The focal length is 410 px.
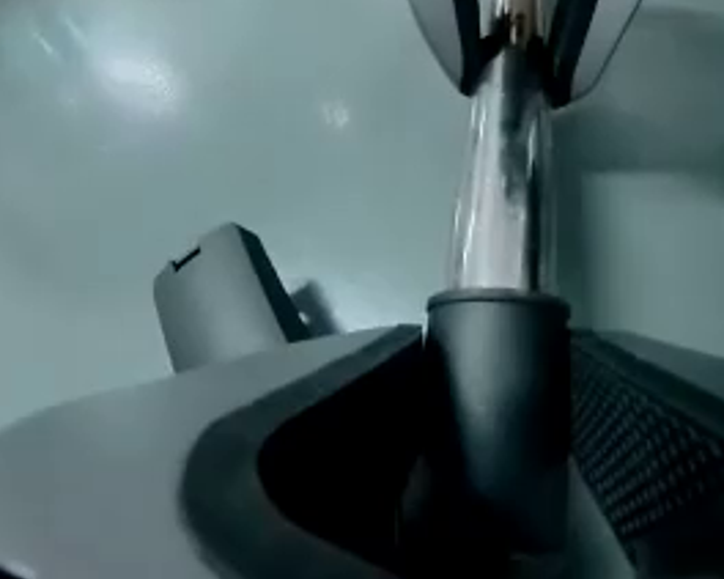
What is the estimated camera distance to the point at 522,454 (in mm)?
95

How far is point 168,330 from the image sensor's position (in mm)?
160

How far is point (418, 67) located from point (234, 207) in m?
0.14

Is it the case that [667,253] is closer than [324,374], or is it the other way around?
[324,374]

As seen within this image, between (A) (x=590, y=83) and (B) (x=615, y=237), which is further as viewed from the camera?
(B) (x=615, y=237)

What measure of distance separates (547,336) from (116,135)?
12.77 inches

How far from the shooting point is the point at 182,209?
244 mm

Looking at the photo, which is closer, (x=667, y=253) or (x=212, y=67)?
(x=667, y=253)

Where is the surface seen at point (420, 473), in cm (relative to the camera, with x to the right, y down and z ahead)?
(1.2, 4.6, 10.6)

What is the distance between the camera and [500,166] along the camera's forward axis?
4.59 inches

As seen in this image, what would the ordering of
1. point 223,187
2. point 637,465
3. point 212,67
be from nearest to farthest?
point 637,465 < point 223,187 < point 212,67

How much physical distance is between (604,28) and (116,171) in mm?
308

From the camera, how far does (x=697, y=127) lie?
15.8 centimetres

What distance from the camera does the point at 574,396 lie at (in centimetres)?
9.9

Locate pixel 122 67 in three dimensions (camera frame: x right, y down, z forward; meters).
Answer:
(-0.231, -0.179, 0.338)

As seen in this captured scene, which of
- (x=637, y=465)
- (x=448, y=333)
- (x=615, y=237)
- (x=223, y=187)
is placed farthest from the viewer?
(x=223, y=187)

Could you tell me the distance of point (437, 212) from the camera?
193 mm

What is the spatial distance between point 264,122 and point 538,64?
0.18 meters

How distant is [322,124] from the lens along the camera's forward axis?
23.6 cm

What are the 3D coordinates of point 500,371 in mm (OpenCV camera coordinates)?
(32, 21, 101)

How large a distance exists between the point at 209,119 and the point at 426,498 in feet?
0.84

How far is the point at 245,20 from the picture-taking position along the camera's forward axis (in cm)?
30.9

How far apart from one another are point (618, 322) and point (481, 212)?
0.08 meters
